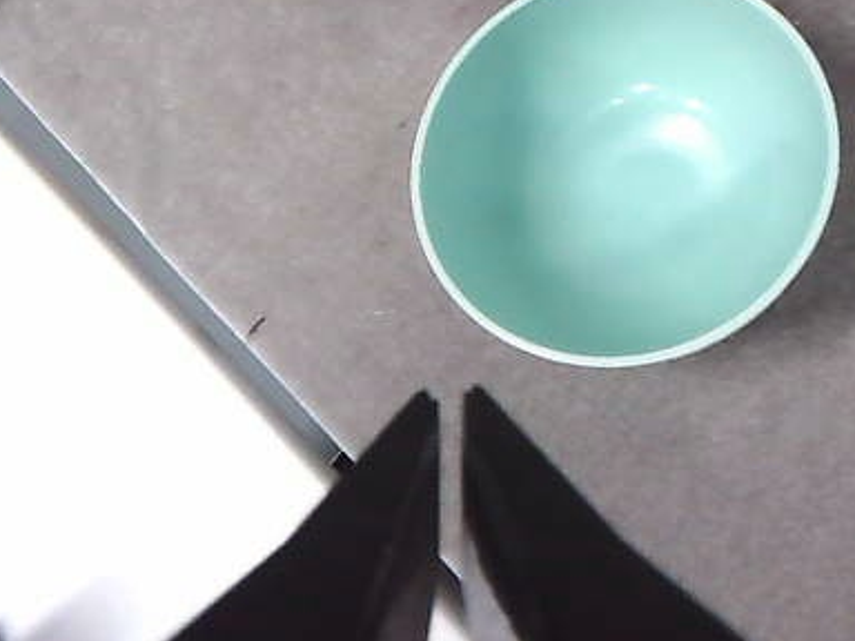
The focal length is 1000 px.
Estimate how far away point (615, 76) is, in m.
0.329
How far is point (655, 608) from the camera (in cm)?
7.5
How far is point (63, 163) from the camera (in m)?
0.431
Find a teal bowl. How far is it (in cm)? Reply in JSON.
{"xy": [629, 145], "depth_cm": 33.4}
